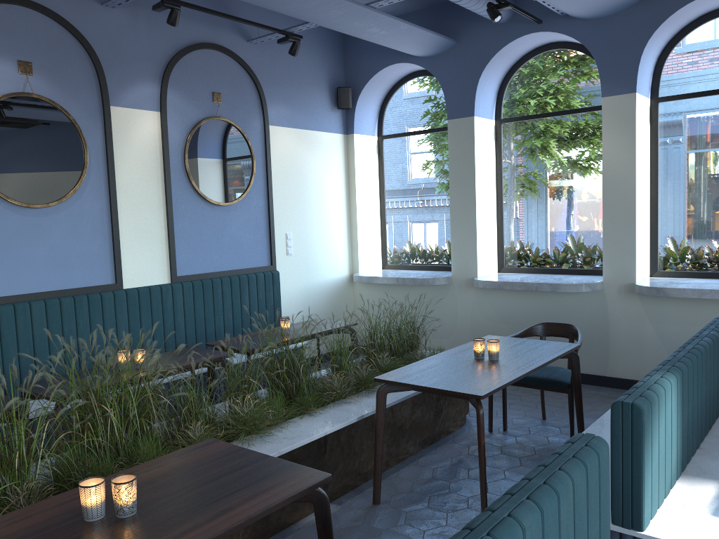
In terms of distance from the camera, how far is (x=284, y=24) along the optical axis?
6.69 metres

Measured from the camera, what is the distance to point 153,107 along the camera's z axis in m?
5.48

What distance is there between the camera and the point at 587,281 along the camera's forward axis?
586 centimetres

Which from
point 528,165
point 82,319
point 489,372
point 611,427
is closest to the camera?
point 611,427

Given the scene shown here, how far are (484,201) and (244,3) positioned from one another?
3197mm

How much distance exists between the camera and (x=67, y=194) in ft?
16.0

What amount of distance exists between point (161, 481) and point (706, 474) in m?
2.39

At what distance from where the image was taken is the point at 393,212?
25.7 feet

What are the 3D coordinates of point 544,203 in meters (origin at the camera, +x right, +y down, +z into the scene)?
(1.96, -0.70, 6.60)

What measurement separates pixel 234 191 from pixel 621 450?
466cm

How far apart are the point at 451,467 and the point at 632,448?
196 cm

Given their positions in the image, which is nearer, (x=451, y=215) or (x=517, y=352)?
(x=517, y=352)

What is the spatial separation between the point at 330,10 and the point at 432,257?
3.30 meters

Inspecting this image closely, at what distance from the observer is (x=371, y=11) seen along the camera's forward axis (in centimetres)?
538

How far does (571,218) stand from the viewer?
6.43 metres

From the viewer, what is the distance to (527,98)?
6.61 metres

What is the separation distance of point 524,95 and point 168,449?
203 inches

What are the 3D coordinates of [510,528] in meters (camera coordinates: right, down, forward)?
(0.35, 0.61, 1.46)

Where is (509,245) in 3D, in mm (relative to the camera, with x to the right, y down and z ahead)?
(1658, -268, 6888)

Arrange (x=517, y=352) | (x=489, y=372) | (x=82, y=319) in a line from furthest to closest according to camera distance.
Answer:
(x=82, y=319) → (x=517, y=352) → (x=489, y=372)

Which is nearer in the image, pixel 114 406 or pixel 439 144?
pixel 114 406

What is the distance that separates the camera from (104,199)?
514cm
